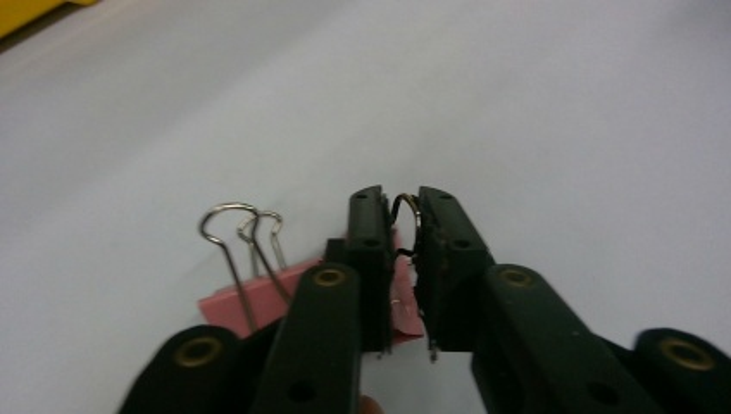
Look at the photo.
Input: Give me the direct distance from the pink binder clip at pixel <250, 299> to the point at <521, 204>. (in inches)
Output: about 4.3 inches
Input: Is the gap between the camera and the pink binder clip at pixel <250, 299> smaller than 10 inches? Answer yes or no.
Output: yes
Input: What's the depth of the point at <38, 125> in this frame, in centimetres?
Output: about 18.8 centimetres
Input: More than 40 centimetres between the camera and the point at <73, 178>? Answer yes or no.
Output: no
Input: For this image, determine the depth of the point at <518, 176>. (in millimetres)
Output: about 155 millimetres
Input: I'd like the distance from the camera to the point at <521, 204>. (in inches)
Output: about 5.9 inches
